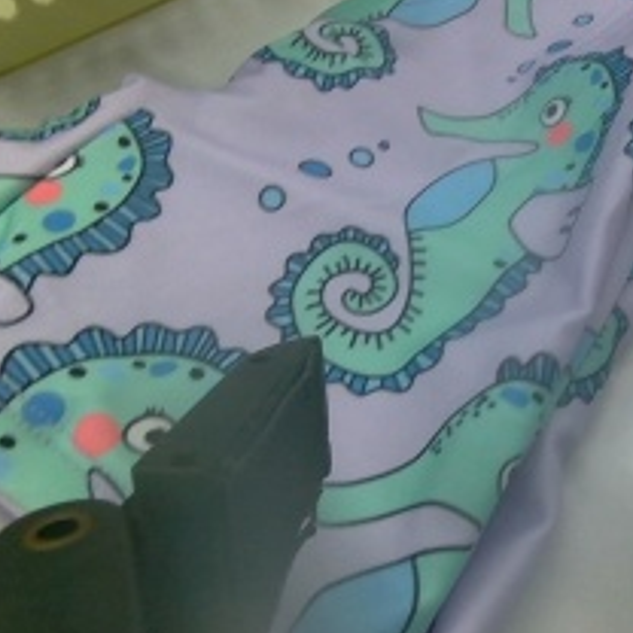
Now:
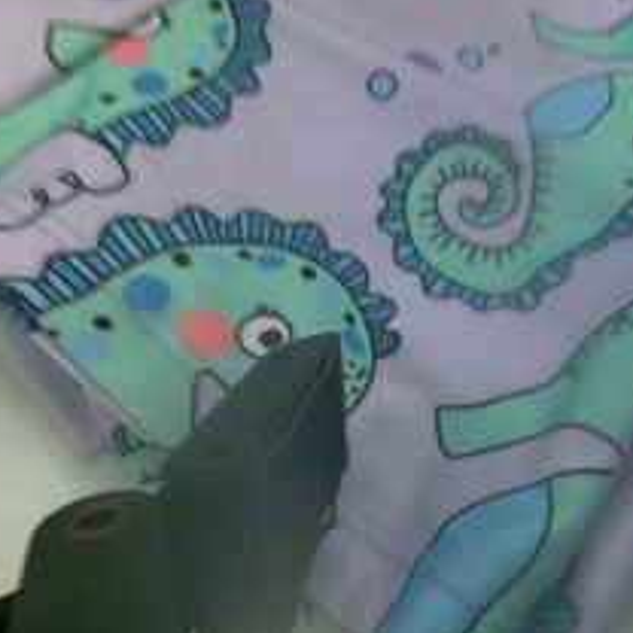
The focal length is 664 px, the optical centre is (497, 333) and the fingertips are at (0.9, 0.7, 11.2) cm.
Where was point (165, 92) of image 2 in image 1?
[72, 227]
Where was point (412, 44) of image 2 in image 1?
[304, 154]
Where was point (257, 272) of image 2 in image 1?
[148, 378]
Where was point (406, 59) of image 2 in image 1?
[297, 170]
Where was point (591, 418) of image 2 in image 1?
[453, 495]
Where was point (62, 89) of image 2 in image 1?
out of view
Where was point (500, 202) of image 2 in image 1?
[381, 291]
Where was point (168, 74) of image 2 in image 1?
[76, 210]
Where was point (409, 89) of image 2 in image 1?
[297, 199]
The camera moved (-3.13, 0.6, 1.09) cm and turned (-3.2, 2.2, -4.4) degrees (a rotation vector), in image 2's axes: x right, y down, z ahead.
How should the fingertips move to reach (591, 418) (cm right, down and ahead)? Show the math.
Match in image 1: (453, 495)
Lens distortion: small
With the camera's turn undone = (453, 495) rotated by (3.2, -2.2, 4.4) degrees = (417, 452)
Parallax in x = 417 - 591 = -174 px
Pixels from centre = 417 - 497 = -80 px
Depth = (focal length * move right - pixels from centre * move ahead) / parallax = (664 * (-3.13) - (-80) * 1.09) / (-174) = (-2078.32 - (-87.2)) / (-174) = -1991.12 / (-174) = 11.4 cm
Right of the camera = (x - centre x) * depth / focal length = (591 - 497) * 11.4 / 664 = 1.6 cm
Down from the camera = (y - centre y) * depth / focal length = (418 - 333) * 11.4 / 664 = 1.5 cm
From the fingertips = (right, down, depth) - fingertips = (1.6, 1.5, 11.4) - (0.9, 0.7, 11.2) = (0.7, 0.8, 0.2) cm
If I closed now, would that point be between the fingertips? yes
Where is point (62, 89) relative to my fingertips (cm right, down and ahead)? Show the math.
Match in image 1: out of view, so can't triangulate
Depth: about 13.6 cm
Right of the camera = (x - centre x) * depth / focal length = (62 - 497) * 13.6 / 664 = -8.9 cm
Down from the camera = (y - centre y) * depth / focal length = (89 - 333) * 13.6 / 664 = -5.0 cm
From the fingertips = (right, down, depth) - fingertips = (-8.9, -5.0, 13.6) - (0.9, 0.7, 11.2) = (-9.8, -5.7, 2.4) cm
If I closed now, would that point be between the fingertips? no
